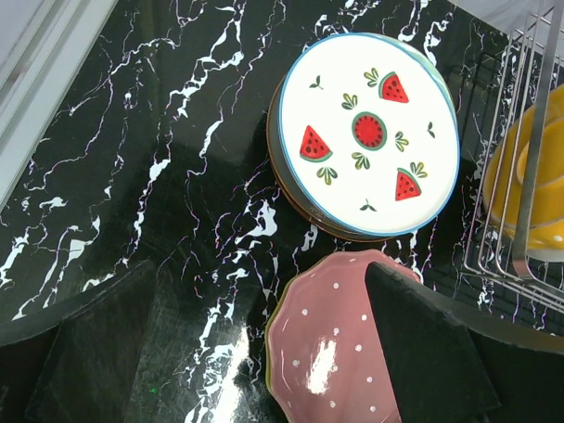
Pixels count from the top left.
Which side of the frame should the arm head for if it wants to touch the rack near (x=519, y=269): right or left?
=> right
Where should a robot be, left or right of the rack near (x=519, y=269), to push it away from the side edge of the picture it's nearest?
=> right
